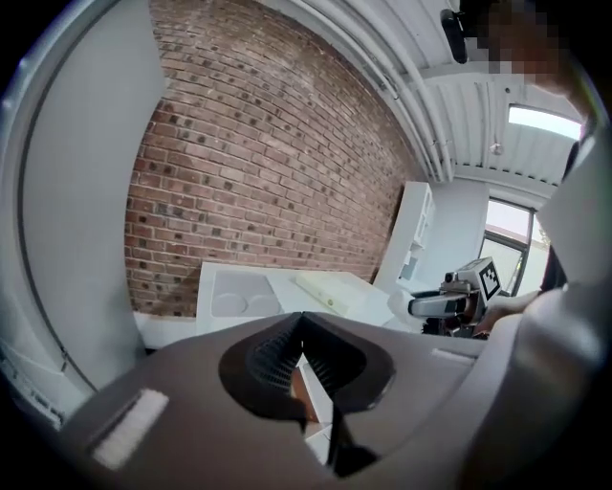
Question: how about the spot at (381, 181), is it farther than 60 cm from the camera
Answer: yes

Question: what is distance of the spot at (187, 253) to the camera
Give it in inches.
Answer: 24 in

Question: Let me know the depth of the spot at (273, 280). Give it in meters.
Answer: 0.74 m

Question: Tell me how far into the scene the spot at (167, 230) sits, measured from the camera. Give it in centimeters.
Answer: 53 cm

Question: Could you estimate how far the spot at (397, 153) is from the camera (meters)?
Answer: 1.31 m

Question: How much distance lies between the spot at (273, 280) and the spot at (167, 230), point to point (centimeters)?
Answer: 58 cm

